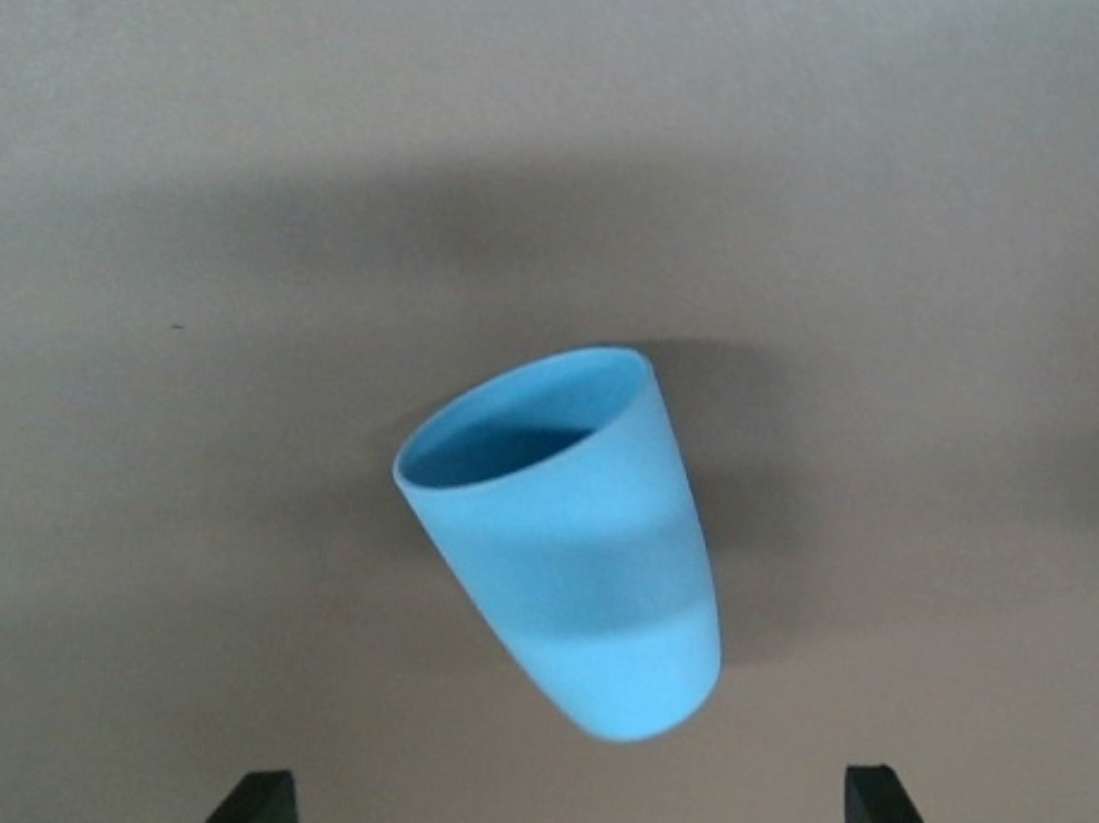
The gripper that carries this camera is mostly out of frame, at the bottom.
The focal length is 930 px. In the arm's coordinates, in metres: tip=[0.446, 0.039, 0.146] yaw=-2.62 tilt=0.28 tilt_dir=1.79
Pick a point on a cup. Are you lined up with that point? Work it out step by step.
Cup: pixel (545, 481)
Going straight down, the gripper lands at: (617, 553)
Error right in the image ≈ -0.017 m
Error up in the image ≈ 0.022 m
Image right, in the arm's axes = (cos(yaw), sin(yaw)) = (cos(-2.62), sin(-2.62)) = (-0.867, -0.498)
Image up, in the arm's axes = (-sin(yaw), cos(yaw)) = (0.498, -0.867)
Move = error right × image right + error up × image up = -0.017 × (-0.867, -0.498) + 0.022 × (0.498, -0.867) = (0.026, -0.011) m
Goal = tip + move = (0.446, 0.039) + (0.026, -0.011) = (0.472, 0.028) m
Distance to move = √(0.026² + (-0.011)²) = 0.028 m
Lined up (within 0.02 m)? 0.028 ≥ 0.02, so no
